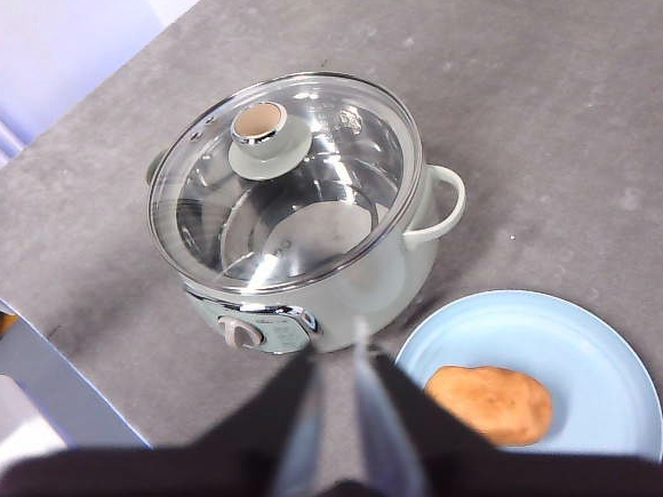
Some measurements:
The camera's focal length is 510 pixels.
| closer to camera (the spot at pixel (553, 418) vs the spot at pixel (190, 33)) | the spot at pixel (553, 418) |
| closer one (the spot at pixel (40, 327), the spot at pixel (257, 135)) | the spot at pixel (257, 135) |
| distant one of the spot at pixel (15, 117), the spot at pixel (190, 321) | the spot at pixel (15, 117) |
